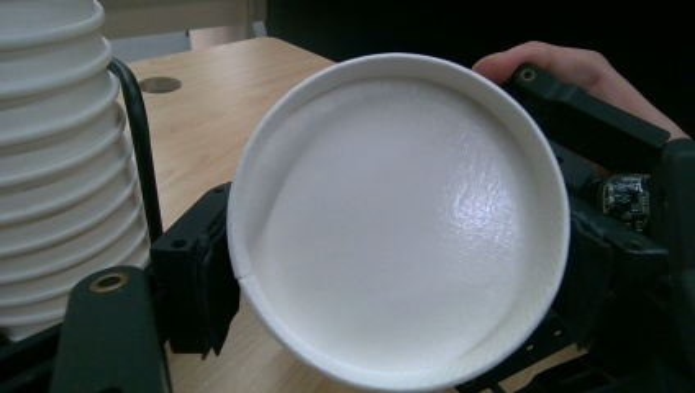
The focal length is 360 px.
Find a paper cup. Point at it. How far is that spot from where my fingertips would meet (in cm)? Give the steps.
Where the fingertips would meet: at (379, 202), depth ≈ 11.2 cm
Paper cup: at (399, 216), depth ≈ 8.3 cm
Forward = object depth − fingertip depth = 8.3 − 11.2 = -2.9 cm
Right of the fingertips ≈ 0.2 cm
Down from the fingertips ≈ 0.3 cm
Total distance = √(forward² + right² + down²) = √((-2.9)² + 0.2² + 0.3²) = 2.9 cm
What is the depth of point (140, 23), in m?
1.476
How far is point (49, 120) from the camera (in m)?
0.113
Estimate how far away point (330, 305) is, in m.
0.080
